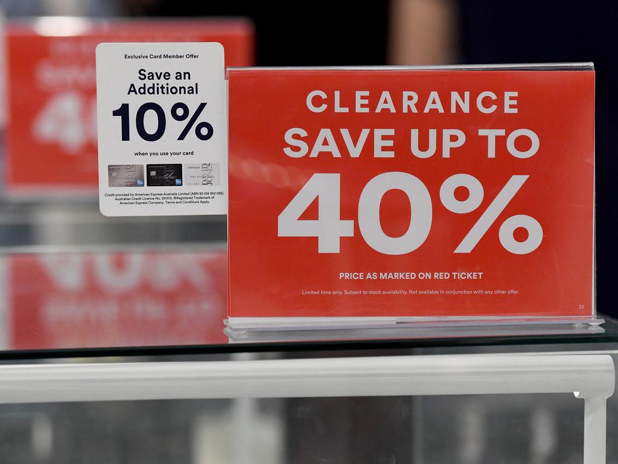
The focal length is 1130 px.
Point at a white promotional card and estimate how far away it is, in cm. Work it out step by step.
Location: (162, 129)
Edge pixels: (158, 44), (165, 214)
Apparent size = √((165 − 158)² + (214 − 44)²) = 170 px
Real size ≈ 10.1 cm
Depth = focal length × real size ÷ apparent size = 1130 × 10.1 ÷ 170 = 67.1 cm
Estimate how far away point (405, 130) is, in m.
0.65
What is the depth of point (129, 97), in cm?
66.4
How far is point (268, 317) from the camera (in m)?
0.65
